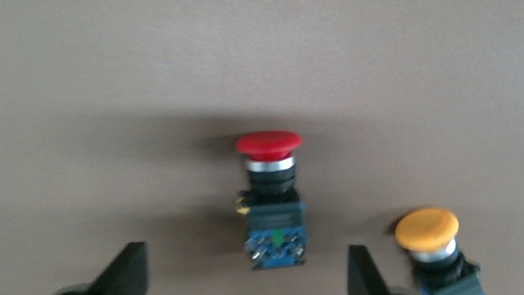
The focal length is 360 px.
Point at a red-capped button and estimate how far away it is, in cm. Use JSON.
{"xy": [265, 146], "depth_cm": 21.5}
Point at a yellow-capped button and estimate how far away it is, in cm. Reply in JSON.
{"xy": [425, 230], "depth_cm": 23.5}
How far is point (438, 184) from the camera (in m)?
0.253
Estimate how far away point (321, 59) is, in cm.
23.9
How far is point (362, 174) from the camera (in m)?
0.248
